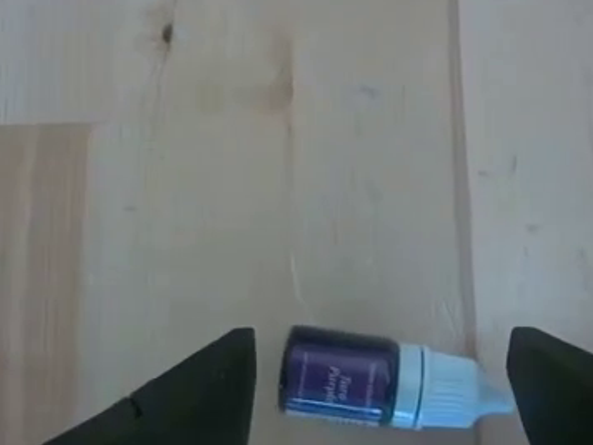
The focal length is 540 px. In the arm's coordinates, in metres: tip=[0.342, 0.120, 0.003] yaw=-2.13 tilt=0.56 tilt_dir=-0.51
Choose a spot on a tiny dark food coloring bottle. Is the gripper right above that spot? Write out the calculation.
Tiny dark food coloring bottle: pixel (343, 375)
Spot straight below the gripper: (382, 349)
Gap right in the picture ≈ -0.008 m
Gap up in the picture ≈ -0.006 m
Picture right, in the arm's axes = (cos(yaw), sin(yaw)) = (cos(-2.13), sin(-2.13)) = (-0.531, -0.848)
Picture up, in the arm's axes = (-sin(yaw), cos(yaw)) = (0.848, -0.531)
Move = gap right · picture right + gap up · picture up = -0.008 · (-0.531, -0.848) + (-0.006) · (0.848, -0.531) = (-0.001, 0.010) m
New position = tip + move = (0.342, 0.120) + (-0.001, 0.010) = (0.341, 0.130) m
Length of the move = √((-0.001)² + 0.010²) = 0.010 m
Lined up (within 0.02 m)? 0.010 < 0.02, so yes
